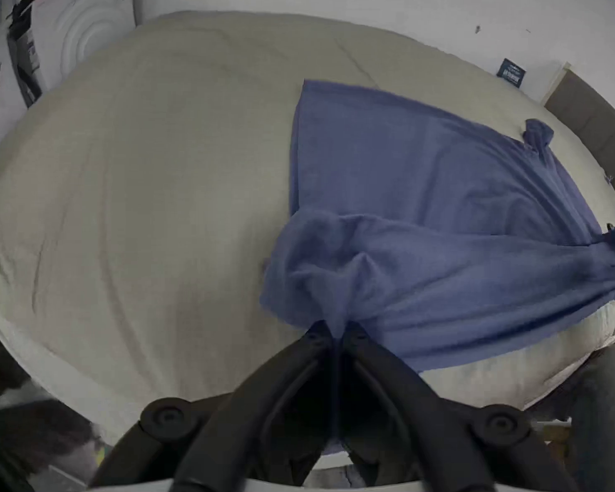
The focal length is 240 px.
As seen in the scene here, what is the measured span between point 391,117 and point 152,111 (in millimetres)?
296

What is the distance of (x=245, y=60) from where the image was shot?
0.30 metres

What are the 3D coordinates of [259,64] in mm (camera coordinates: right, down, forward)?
(-84, -276, 291)

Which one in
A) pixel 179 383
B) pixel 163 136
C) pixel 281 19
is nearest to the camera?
pixel 179 383

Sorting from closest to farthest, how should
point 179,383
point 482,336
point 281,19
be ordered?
point 179,383
point 482,336
point 281,19

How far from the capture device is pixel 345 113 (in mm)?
234

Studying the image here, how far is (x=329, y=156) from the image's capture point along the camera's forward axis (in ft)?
0.69

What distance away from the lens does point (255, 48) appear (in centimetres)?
32.8

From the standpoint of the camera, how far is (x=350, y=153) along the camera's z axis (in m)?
0.22

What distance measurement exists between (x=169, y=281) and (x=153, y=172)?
0.11m

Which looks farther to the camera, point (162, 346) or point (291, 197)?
point (291, 197)

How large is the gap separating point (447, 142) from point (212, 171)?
0.27m

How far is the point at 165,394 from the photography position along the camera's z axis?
0.383 feet

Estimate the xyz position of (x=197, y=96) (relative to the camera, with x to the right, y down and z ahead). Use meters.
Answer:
(-0.145, -0.182, 0.240)

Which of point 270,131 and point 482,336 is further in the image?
point 270,131

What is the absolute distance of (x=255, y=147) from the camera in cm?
20.7

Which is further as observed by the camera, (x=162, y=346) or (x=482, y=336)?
(x=482, y=336)

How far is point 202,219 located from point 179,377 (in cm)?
11.3

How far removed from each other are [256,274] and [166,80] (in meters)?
0.33

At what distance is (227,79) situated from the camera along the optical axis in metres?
0.26

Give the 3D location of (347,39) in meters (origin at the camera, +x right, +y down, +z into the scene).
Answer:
(0.083, -0.520, 0.436)

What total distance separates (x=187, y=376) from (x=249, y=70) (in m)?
0.37

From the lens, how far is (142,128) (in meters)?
0.21
